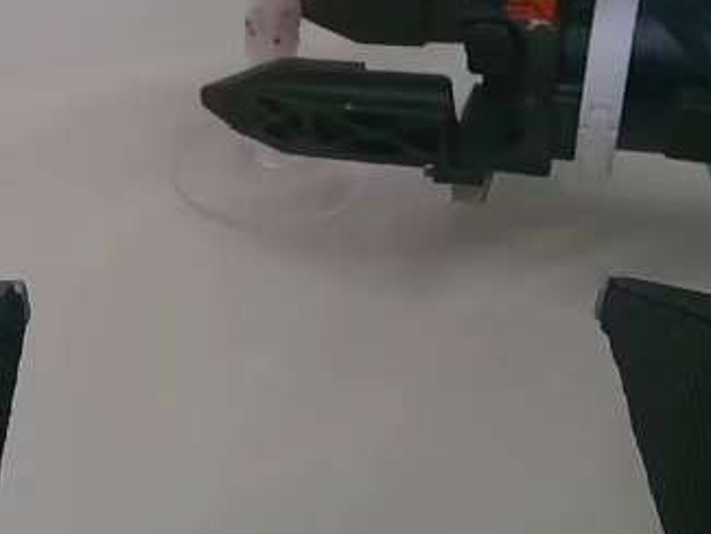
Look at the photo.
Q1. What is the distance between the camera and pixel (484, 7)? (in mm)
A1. It's roughly 232 mm from the lens.

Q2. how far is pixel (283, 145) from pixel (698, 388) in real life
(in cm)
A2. It's about 18.0 cm.

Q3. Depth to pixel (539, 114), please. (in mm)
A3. 236 mm.

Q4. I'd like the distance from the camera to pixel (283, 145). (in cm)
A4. 25.3 cm from the camera.

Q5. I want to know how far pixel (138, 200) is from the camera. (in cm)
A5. About 28.5 cm from the camera.

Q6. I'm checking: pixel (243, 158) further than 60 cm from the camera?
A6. no

